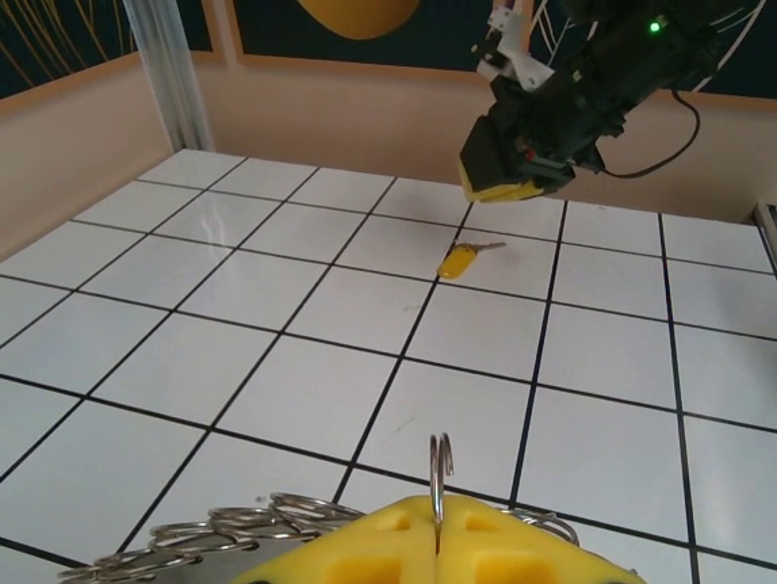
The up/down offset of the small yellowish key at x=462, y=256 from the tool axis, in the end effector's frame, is 9 cm down.
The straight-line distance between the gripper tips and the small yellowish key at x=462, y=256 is 43 cm.
